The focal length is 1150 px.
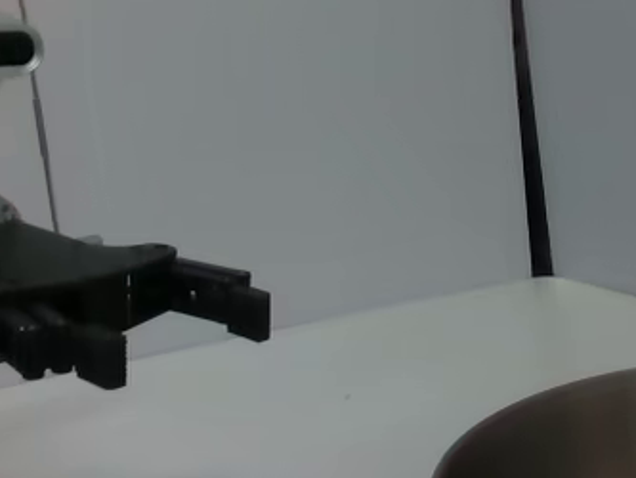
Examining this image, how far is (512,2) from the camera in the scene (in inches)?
40.99

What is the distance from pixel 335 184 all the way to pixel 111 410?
0.296 meters

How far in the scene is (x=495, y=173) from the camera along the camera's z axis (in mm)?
1068

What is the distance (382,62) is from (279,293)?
0.223 m

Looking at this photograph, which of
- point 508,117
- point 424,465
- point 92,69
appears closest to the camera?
point 424,465

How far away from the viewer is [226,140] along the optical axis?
3.194 ft

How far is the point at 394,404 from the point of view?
2.509 ft

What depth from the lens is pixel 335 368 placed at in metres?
0.870

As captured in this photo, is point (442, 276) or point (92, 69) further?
point (442, 276)

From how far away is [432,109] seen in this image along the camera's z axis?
103.4 centimetres

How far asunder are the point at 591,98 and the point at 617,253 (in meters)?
0.133

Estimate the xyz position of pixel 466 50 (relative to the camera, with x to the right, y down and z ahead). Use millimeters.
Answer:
(134, -170, 1036)

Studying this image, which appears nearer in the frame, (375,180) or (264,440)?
(264,440)

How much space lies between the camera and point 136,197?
0.956m

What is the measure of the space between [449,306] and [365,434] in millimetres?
335

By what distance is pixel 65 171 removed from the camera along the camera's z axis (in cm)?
93.3

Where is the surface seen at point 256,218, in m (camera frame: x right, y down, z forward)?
(-0.053, -0.017, 0.995)

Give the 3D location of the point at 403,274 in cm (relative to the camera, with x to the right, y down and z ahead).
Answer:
(7.8, 3.2, 105.3)

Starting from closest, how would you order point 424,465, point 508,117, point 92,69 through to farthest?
point 424,465, point 92,69, point 508,117

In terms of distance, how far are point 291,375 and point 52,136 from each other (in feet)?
0.893

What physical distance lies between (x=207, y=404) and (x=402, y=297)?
291 millimetres

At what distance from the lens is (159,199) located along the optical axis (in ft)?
3.159

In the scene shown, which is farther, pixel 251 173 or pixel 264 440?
pixel 251 173
